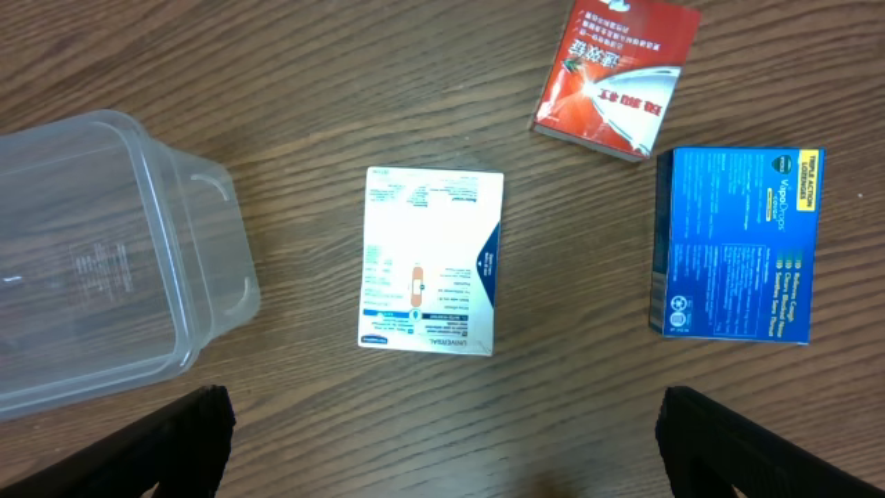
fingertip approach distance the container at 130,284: 206 mm
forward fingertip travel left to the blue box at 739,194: 175 mm
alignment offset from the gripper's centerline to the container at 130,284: 223 mm left; 86 mm down
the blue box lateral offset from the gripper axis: 172 mm right
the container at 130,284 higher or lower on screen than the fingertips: higher
